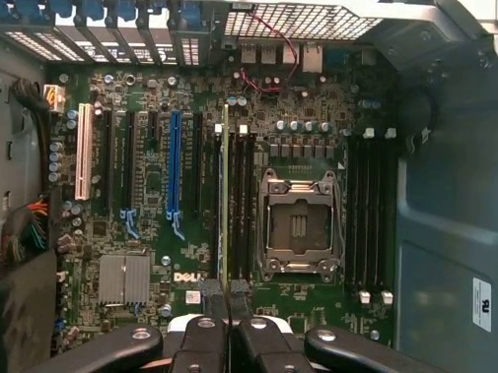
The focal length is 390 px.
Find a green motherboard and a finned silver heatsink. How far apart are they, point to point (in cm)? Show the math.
Green motherboard: pixel (147, 225), depth ≈ 35.6 cm
Finned silver heatsink: pixel (124, 278), depth ≈ 34.7 cm
Difference across the image ≈ 4.9 cm
Depth difference = 35.6 - 34.7 = 0.9 cm
Straight-line distance = √(difference across the image² + depth difference²) = √(4.9² + 0.9²) = 5.0 cm
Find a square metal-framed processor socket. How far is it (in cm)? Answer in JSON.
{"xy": [296, 220], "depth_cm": 35.6}
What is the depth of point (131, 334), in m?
0.086
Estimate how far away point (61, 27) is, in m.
0.258
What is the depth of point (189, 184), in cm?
35.7
